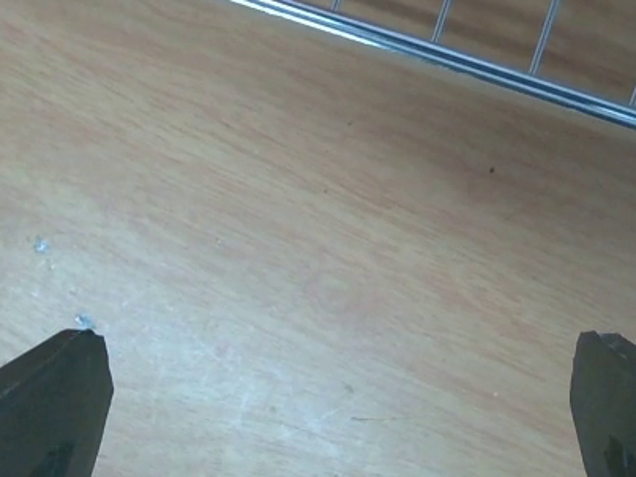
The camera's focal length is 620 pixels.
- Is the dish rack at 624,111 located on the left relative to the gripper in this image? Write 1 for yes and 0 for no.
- 0
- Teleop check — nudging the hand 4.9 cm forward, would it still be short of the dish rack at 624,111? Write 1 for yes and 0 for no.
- 1
